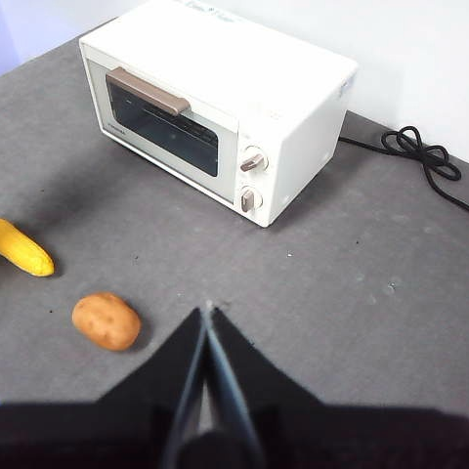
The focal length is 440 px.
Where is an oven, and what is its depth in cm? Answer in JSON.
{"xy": [219, 108], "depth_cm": 56.9}
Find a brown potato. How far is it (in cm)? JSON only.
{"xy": [107, 321], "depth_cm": 54.3}
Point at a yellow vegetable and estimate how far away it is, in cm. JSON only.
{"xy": [16, 246], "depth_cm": 63.2}
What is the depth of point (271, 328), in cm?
59.6
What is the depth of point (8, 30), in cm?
153.4
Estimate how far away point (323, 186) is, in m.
0.761
